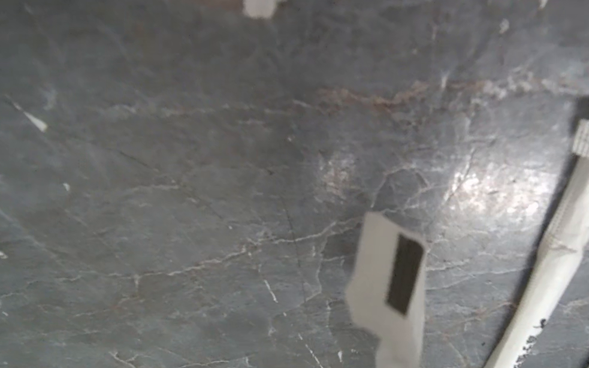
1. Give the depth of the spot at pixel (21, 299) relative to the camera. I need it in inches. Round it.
6
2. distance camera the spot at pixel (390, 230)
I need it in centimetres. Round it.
9
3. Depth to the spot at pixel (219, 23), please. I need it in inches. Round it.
3
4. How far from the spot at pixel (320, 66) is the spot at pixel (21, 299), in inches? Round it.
5
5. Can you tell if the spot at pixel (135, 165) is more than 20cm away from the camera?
no
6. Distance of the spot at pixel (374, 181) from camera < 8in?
yes
